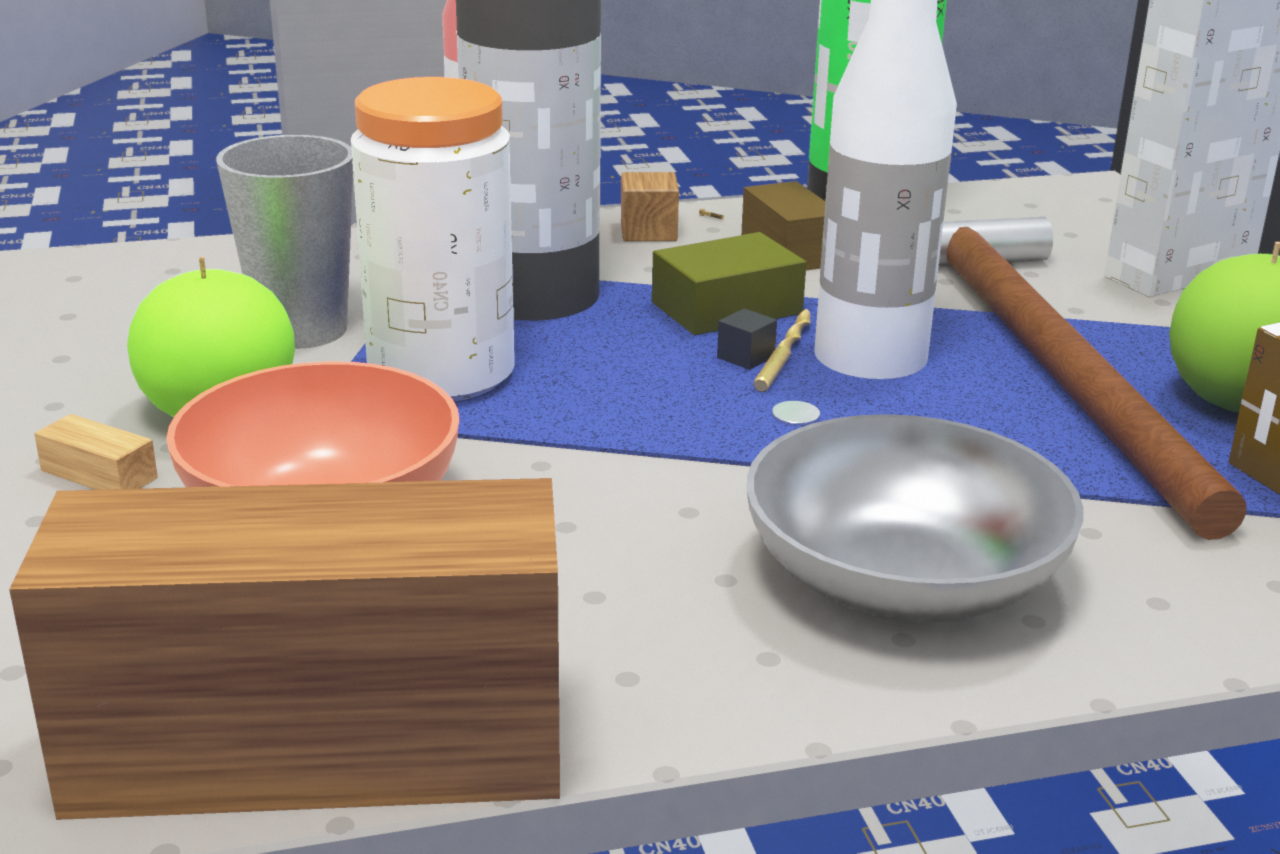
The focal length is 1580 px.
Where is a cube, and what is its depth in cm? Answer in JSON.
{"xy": [649, 206], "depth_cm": 97.7}
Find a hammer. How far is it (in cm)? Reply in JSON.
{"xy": [1088, 369], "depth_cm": 78.0}
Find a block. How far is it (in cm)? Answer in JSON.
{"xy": [786, 218], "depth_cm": 93.3}
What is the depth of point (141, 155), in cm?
350.7
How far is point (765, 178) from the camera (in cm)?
344.0
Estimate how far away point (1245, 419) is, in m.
0.725
